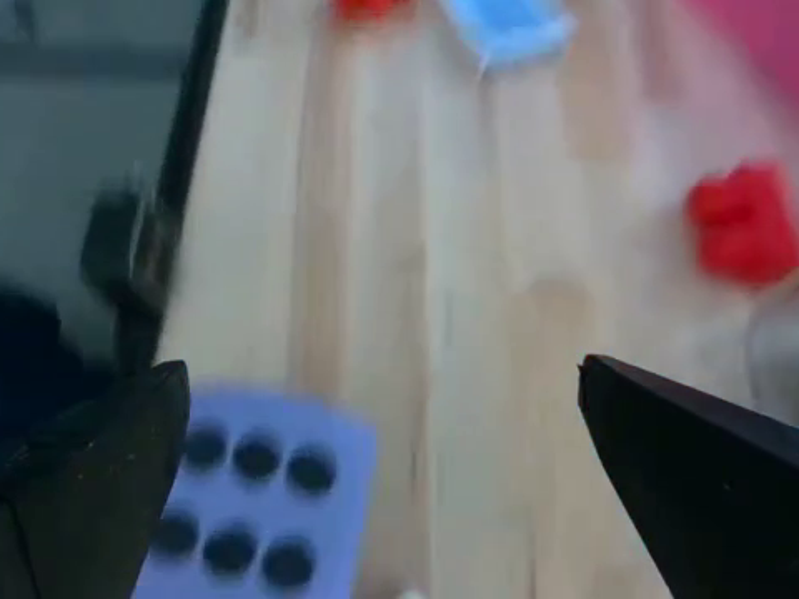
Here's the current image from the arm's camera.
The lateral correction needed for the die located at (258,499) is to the left.
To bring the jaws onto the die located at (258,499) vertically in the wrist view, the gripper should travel three inches down.
